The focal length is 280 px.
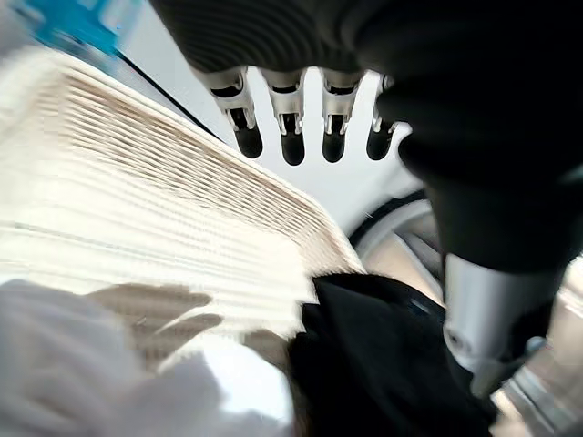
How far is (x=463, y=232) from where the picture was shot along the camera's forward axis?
0.215 feet

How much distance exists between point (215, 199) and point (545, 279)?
0.300 metres

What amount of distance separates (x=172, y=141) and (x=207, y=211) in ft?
0.252

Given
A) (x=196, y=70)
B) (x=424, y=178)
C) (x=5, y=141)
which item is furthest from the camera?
(x=5, y=141)

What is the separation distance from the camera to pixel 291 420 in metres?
0.160

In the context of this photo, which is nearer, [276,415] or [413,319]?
[276,415]

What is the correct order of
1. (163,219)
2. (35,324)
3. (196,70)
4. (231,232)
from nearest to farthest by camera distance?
1. (196,70)
2. (35,324)
3. (163,219)
4. (231,232)

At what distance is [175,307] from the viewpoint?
0.205 metres

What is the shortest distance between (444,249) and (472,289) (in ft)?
0.039

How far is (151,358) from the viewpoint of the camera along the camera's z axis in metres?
0.166

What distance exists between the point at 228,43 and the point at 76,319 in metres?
0.152

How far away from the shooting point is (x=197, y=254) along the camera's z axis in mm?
259

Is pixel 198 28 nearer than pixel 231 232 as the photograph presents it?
Yes

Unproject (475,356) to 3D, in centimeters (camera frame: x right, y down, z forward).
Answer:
(5.1, 3.5, 8.2)

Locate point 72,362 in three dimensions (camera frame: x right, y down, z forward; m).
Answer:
(-0.106, 0.060, 0.133)

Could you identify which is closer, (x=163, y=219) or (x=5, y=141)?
(x=5, y=141)

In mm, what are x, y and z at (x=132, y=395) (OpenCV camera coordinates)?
(-82, 79, 140)

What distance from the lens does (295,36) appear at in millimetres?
70

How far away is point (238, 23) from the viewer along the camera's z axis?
6.9cm

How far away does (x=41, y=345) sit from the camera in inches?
5.10

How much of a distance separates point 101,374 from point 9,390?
0.110 feet

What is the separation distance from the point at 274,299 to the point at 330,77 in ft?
0.752

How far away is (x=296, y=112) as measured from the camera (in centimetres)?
14.3
